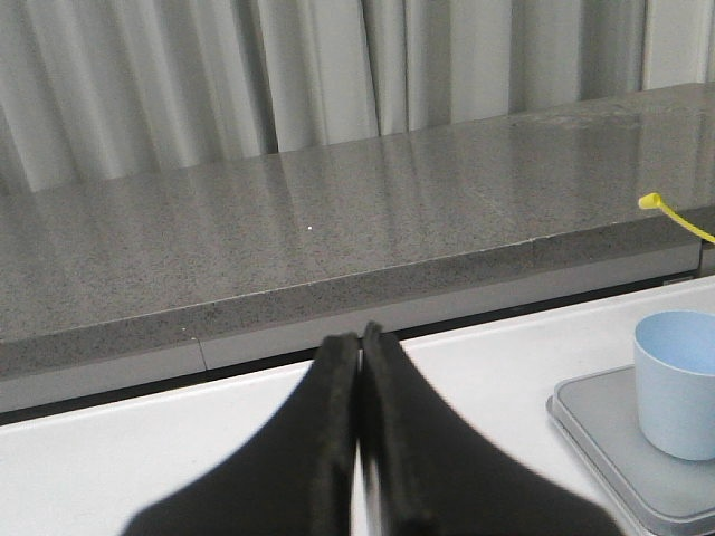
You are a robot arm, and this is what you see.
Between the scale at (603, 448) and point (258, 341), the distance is 14 inches.
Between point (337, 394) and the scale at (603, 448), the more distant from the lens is the scale at (603, 448).
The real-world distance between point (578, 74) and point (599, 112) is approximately 6 inches.
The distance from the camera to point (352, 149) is 43 inches.
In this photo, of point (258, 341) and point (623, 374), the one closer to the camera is point (623, 374).
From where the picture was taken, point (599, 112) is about 44 inches away.
